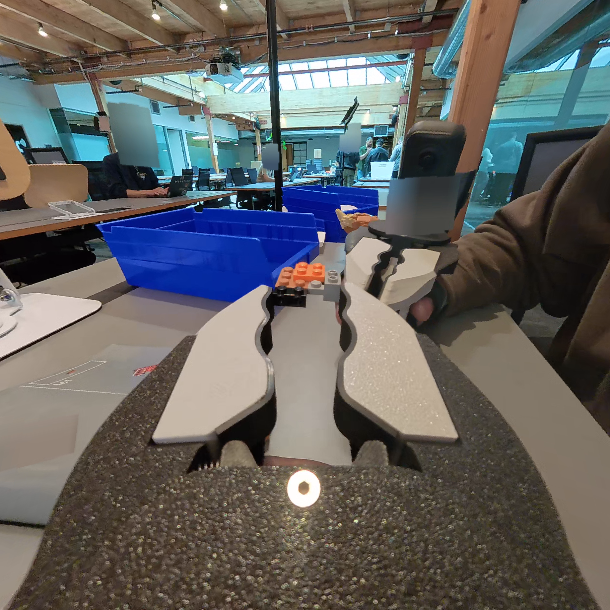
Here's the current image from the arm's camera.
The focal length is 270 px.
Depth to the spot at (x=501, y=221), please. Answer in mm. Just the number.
358

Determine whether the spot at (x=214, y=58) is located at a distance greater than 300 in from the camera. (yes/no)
no

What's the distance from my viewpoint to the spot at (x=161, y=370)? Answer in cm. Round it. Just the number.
8

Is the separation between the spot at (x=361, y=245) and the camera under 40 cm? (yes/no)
yes

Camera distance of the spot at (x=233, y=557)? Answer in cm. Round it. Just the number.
4

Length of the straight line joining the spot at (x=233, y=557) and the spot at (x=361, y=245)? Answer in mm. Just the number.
206

